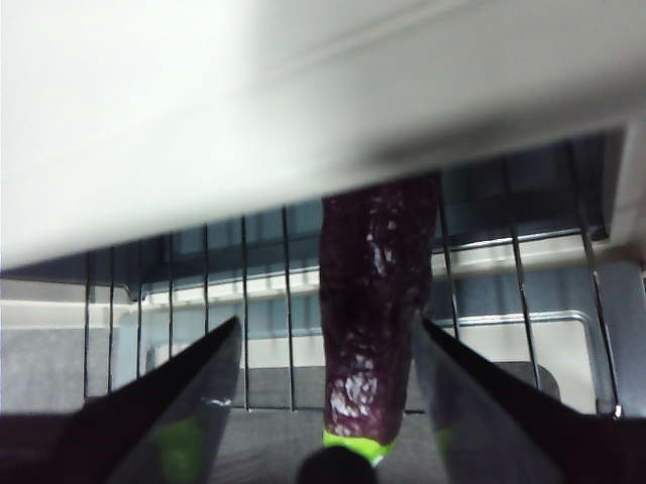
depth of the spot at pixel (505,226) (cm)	19
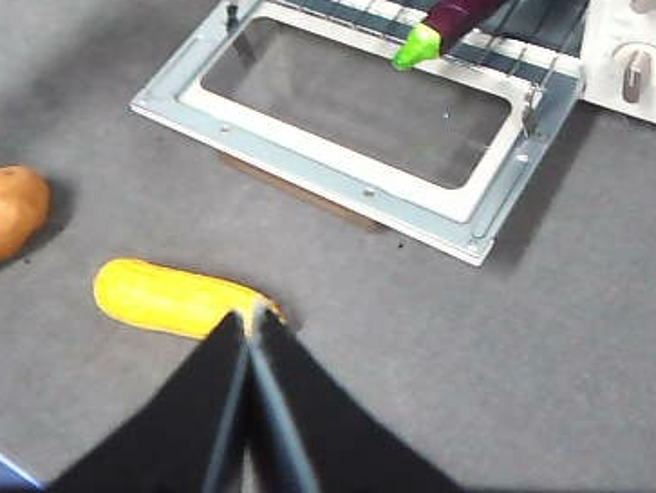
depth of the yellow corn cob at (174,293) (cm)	53
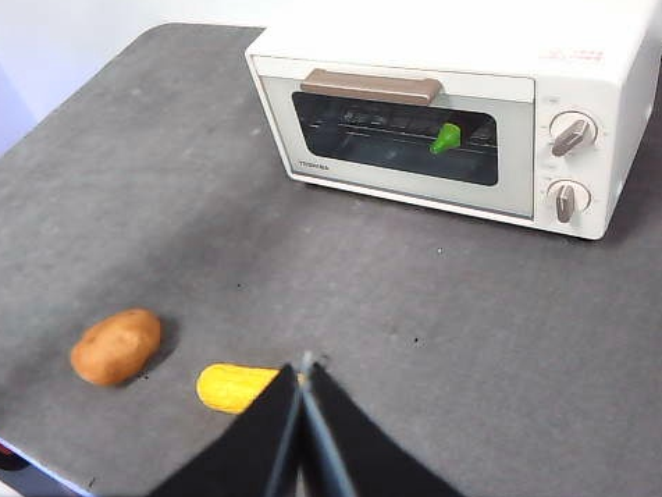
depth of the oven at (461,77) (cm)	54
